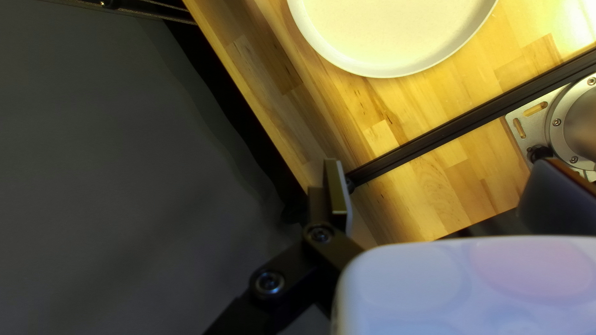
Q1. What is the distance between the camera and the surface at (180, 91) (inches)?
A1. Around 21.3in

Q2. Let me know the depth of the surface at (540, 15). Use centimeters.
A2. Around 38.3cm

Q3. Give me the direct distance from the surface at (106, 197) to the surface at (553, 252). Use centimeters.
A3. Around 36.2cm

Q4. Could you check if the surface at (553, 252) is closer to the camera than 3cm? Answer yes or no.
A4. No

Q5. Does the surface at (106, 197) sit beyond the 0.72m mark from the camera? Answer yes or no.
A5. No

